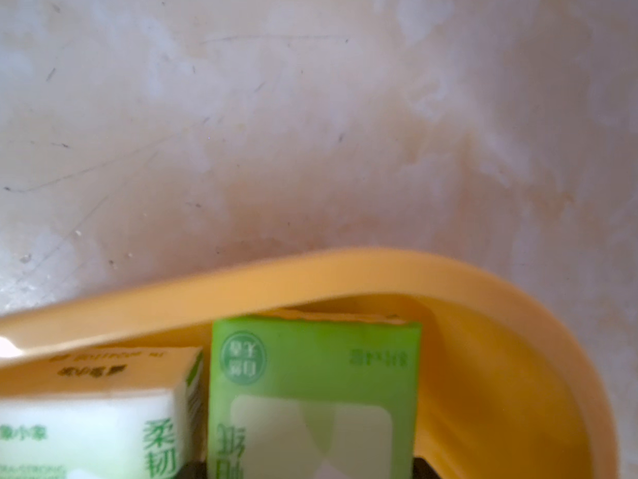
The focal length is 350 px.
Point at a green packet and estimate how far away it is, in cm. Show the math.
Pixel: (312, 376)
Edges: (207, 456), (411, 465)
Size in the image = √((411 − 207)² + (465 − 456)²) = 204 px
Actual size ≈ 4.4 cm
Distance = focal length × actual size / size in the image = 350 × 4.4 / 204 = 7.5 cm
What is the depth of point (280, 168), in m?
0.108
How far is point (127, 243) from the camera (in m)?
0.107
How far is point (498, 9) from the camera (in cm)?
10.6
